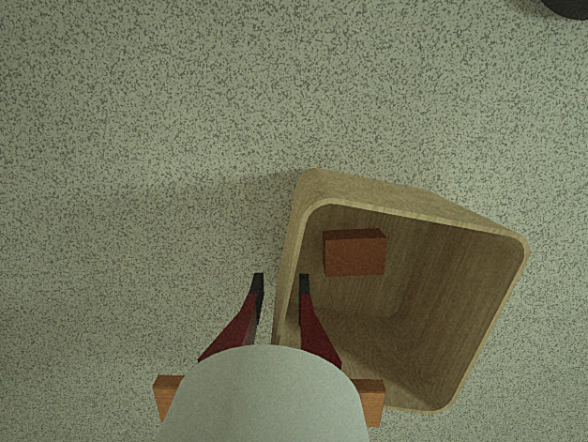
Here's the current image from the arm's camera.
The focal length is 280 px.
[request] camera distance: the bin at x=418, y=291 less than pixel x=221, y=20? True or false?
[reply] false
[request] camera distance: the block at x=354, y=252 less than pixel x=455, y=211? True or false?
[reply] false
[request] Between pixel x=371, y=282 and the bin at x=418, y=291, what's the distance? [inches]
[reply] Around 1.3in, point to point.
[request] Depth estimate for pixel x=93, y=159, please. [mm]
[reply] Its depth is about 182mm.
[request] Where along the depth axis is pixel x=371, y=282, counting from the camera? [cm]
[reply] Maybe 21.0cm.
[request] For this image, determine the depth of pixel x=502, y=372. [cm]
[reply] 24.5cm.
